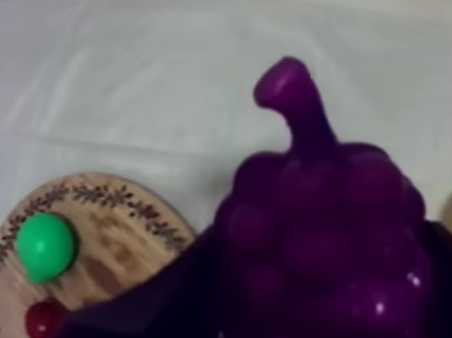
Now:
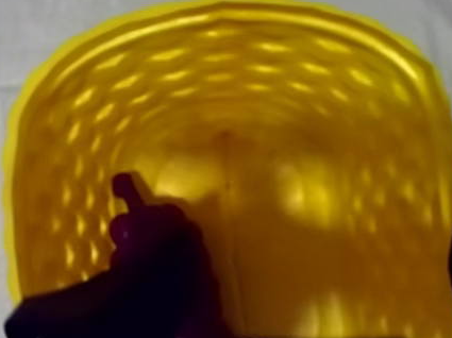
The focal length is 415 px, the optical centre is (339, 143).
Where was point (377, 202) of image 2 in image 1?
out of view
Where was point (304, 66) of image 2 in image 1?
out of view
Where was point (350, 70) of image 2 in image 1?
out of view
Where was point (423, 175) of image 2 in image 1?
out of view
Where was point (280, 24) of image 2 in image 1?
out of view
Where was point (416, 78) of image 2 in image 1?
out of view
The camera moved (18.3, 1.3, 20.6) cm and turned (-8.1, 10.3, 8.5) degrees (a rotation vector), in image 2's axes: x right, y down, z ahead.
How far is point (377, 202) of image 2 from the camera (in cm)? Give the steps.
Same point in image 1: out of view, so can't triangulate
Estimated depth ≈ 22.2 cm
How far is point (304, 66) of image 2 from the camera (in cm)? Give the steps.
Same point in image 1: out of view, so can't triangulate
Estimated depth ≈ 20.6 cm
